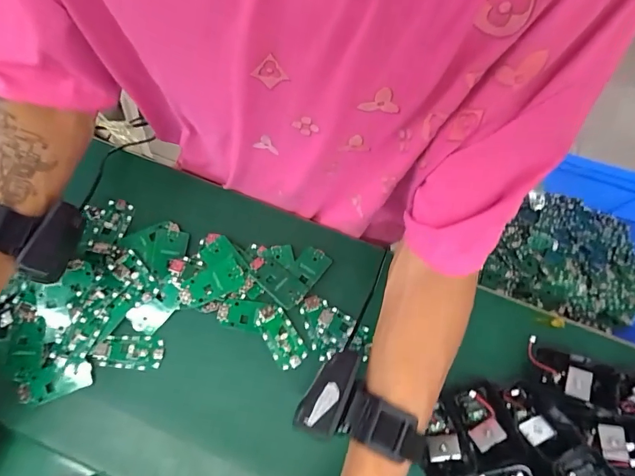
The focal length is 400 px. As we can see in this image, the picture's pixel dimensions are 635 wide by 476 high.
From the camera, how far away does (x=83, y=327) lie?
15.30 inches

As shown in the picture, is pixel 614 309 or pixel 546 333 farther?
pixel 614 309

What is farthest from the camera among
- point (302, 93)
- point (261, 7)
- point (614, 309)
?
point (614, 309)

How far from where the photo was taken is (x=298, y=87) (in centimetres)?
26.5

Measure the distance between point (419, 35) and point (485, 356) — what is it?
314mm

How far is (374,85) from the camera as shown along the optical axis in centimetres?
24.7

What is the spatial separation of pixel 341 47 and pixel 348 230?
242 mm

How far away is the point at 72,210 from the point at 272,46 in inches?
9.77

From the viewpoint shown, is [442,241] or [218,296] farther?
[218,296]

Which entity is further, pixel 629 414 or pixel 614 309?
pixel 614 309

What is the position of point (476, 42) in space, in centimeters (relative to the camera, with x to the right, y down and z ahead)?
(8.3, -10.2, 21.0)

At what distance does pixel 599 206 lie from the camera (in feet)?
2.803

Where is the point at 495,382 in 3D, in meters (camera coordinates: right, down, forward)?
(0.172, 0.139, 0.388)

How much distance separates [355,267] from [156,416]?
0.792ft

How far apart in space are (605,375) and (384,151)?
0.974ft

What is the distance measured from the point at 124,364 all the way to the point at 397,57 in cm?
36.0

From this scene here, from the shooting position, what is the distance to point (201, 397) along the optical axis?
393 millimetres

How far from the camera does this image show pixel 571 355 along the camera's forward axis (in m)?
0.386

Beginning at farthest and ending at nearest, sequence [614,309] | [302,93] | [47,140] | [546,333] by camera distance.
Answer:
[614,309] → [546,333] → [47,140] → [302,93]

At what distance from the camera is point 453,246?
0.291 meters

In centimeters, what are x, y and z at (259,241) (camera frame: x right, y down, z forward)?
(-6.3, 0.4, 43.9)

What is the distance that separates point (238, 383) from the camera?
408 millimetres

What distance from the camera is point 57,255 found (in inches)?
13.56
